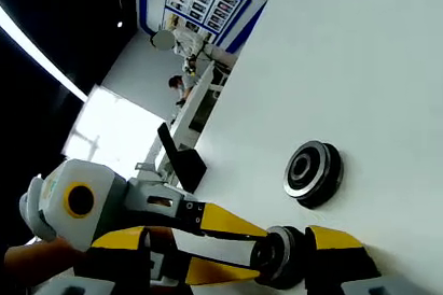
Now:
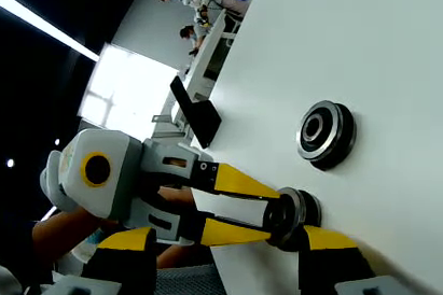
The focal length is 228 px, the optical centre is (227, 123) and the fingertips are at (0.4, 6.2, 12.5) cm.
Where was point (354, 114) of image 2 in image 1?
[340, 153]
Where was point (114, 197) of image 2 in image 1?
[95, 231]
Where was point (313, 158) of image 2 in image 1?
[300, 196]
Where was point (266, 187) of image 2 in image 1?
[254, 226]
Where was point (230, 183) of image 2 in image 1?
[216, 222]
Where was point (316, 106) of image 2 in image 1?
[304, 146]
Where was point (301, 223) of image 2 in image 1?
[290, 260]
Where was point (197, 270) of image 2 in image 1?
out of view
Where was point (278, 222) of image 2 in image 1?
[267, 260]
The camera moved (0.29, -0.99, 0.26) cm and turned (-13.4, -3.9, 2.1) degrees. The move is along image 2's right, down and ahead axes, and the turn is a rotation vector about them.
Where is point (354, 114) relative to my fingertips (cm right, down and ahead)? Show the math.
In image 1: (340, 153)
Lens distortion: too large to triangulate
Estimated depth ≈ 13.5 cm
Right of the camera ≈ 8.4 cm
Down from the camera ≈ -0.6 cm
From the fingertips = (right, down, depth) - fingertips = (8.4, -0.6, 13.5) - (0.4, 6.2, 12.5) = (8.0, -6.8, 1.0) cm
Is that point where the fingertips would close? no
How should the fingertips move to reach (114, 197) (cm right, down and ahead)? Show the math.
In image 1: (95, 231)
Lens distortion: too large to triangulate
Estimated depth ≈ 14.5 cm
Right of the camera ≈ -8.2 cm
Down from the camera ≈ 5.4 cm
From the fingertips = (right, down, depth) - fingertips = (-8.2, 5.4, 14.5) - (0.4, 6.2, 12.5) = (-8.6, -0.8, 2.0) cm
Is that point where the fingertips would close? no
